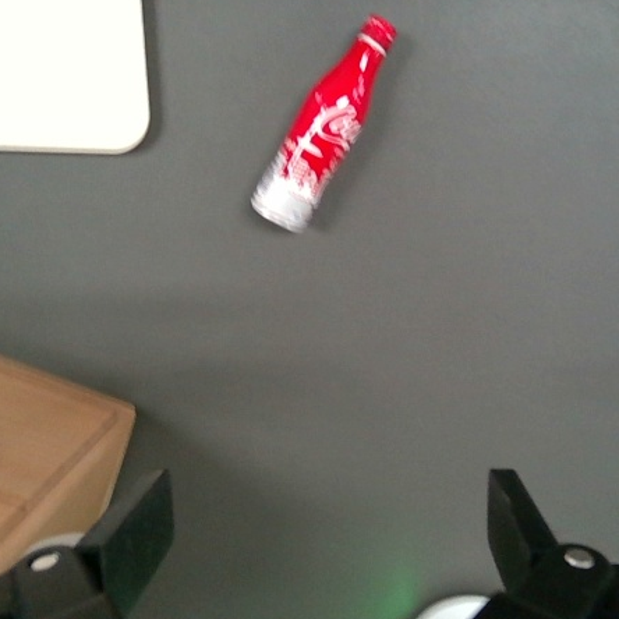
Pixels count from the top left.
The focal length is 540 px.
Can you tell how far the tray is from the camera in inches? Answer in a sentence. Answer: That's 18.5 inches.
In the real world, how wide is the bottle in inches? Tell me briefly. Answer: Looks like 2.1 inches.
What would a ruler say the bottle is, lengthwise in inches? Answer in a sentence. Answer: It's about 7.6 inches long.
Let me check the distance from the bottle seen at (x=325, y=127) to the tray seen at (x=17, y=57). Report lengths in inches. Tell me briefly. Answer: Straight line: 11.2 inches.
